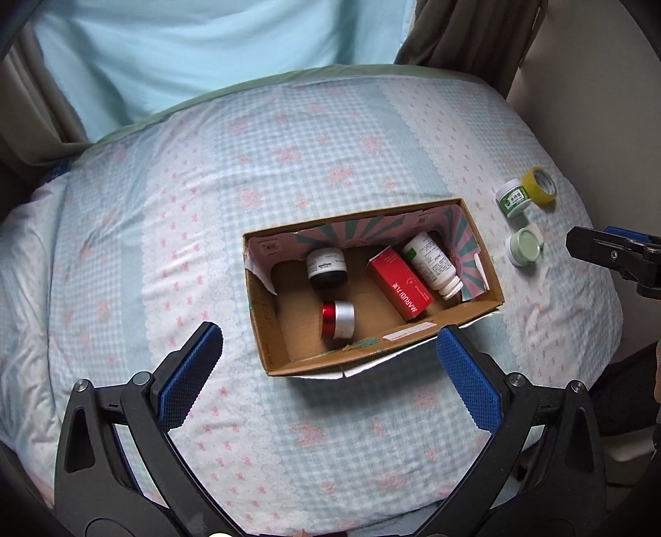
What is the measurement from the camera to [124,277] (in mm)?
368

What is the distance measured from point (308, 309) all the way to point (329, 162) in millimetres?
273

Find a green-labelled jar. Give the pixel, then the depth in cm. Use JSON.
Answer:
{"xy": [512, 198], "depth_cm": 40.2}

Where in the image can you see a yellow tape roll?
[539,185]

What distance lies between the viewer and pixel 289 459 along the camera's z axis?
281mm

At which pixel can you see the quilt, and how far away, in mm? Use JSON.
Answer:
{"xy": [206, 185], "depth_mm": 438}

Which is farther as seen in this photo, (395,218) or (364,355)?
(395,218)

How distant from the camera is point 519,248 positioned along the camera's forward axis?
37.8 cm

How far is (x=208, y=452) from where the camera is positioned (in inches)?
10.71

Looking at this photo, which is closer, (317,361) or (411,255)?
(317,361)

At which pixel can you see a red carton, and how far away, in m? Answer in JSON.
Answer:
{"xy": [399, 285], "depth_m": 0.346}

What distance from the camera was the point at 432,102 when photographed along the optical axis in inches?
21.77

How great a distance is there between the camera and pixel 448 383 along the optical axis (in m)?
0.329

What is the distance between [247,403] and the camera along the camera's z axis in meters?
0.313

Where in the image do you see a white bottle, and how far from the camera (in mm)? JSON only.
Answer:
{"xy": [431, 265], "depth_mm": 352}

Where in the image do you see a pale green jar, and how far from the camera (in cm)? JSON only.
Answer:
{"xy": [524, 246], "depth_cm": 38.0}

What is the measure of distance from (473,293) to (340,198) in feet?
0.881

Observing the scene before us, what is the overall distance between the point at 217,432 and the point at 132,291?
286 mm

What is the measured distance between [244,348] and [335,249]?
19.8 centimetres

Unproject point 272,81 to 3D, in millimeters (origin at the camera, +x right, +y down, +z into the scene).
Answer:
(-156, -461, 559)

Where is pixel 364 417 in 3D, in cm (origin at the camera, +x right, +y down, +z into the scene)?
(4.9, 23.5, 31.1)

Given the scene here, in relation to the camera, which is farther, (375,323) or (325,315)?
(375,323)

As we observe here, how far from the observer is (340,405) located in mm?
318
